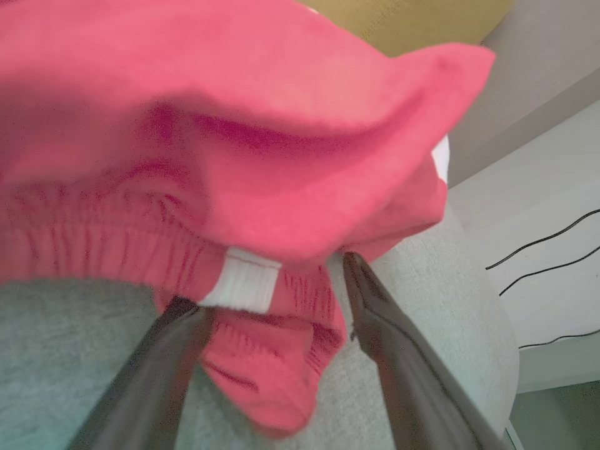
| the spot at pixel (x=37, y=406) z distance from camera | 6.5 centimeters |
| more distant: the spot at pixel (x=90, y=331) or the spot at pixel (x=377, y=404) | The spot at pixel (x=377, y=404) |
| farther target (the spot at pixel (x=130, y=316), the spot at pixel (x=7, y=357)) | The spot at pixel (x=130, y=316) |
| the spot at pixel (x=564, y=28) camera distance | 59.8 centimeters |
